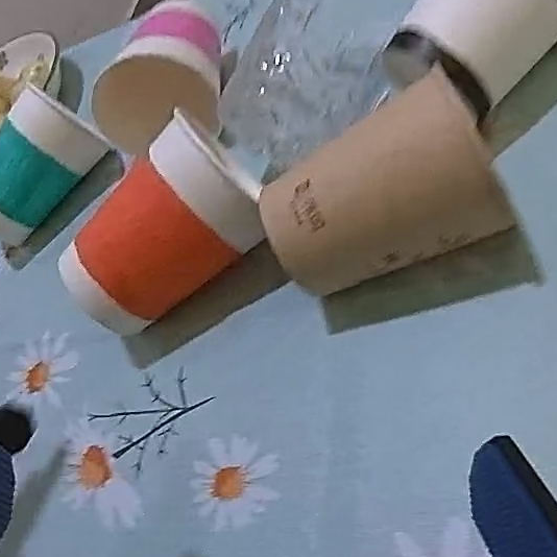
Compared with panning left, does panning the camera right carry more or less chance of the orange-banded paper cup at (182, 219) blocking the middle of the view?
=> Less
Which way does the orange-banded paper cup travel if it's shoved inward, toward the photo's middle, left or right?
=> Right
